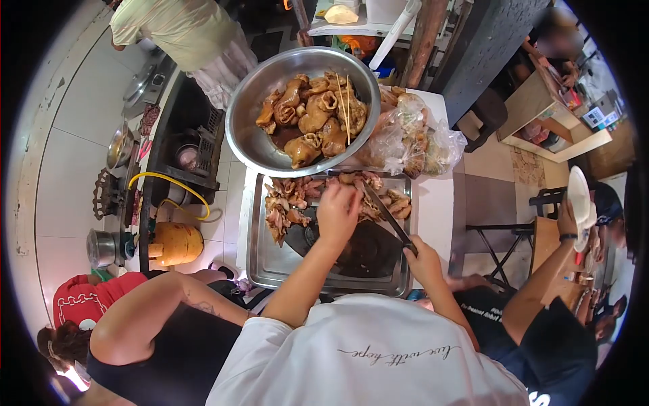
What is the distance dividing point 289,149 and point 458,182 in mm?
1228

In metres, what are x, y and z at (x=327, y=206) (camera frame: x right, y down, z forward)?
(0.006, -0.009, 0.373)

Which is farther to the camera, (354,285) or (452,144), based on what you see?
(354,285)

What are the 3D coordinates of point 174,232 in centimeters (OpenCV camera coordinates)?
(-95.7, 13.5, 106.6)

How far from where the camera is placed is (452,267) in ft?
3.779

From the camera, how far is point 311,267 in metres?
0.366

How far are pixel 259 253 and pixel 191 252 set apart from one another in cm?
103.0

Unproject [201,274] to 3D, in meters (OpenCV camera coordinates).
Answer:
(-0.927, 0.480, 1.313)

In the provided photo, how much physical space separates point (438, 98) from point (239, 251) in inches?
30.86

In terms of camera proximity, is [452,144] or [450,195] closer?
[452,144]

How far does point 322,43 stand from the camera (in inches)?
44.59

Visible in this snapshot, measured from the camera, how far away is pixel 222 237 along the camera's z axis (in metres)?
1.391

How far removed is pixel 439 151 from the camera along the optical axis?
45.3 centimetres

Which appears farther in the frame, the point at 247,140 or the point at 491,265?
the point at 491,265

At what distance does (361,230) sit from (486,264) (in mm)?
1203

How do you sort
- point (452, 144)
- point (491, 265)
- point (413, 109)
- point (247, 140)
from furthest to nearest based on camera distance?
point (491, 265) > point (247, 140) > point (413, 109) > point (452, 144)

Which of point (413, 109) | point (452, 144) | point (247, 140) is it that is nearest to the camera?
point (452, 144)

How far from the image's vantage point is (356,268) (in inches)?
19.70

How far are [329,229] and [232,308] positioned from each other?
0.290m

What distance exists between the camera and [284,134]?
57.4 cm

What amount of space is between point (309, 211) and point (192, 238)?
1.144 meters

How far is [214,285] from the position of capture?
20.77 inches

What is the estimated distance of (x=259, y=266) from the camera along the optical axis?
0.551 m
